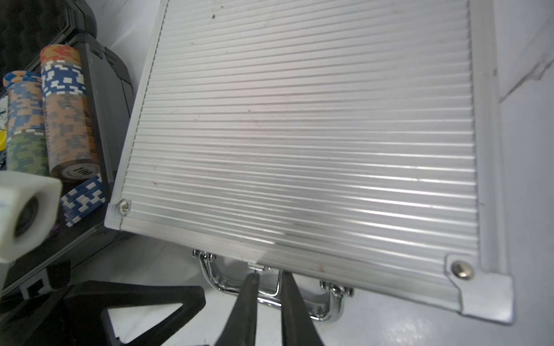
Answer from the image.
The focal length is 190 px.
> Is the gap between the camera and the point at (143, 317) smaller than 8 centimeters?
no
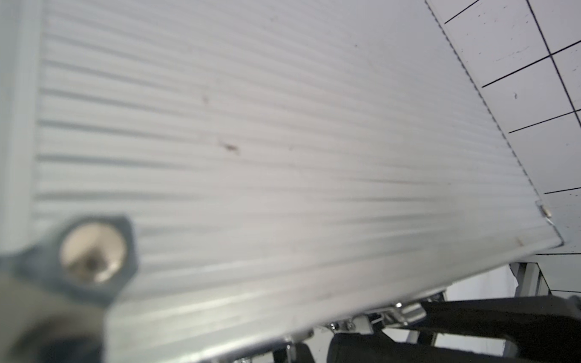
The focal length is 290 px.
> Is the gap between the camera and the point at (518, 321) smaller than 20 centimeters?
yes
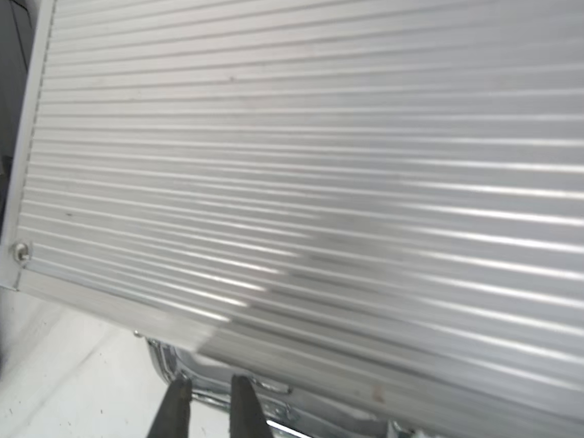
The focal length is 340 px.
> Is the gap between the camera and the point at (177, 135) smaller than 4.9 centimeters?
no
